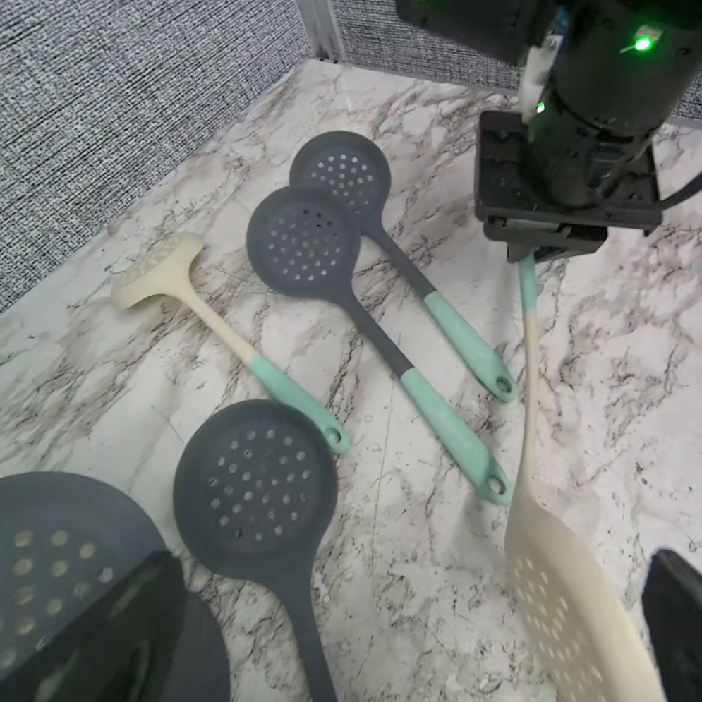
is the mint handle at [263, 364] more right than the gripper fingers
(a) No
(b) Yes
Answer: a
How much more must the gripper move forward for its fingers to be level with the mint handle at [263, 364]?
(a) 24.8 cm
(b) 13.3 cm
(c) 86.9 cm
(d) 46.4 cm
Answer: a
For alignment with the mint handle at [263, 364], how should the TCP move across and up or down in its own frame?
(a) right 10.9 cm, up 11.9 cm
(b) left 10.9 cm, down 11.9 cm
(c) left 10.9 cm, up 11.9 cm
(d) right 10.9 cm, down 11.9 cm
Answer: b
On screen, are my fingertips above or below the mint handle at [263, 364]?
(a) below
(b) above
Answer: a
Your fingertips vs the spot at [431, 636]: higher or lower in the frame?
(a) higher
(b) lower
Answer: a
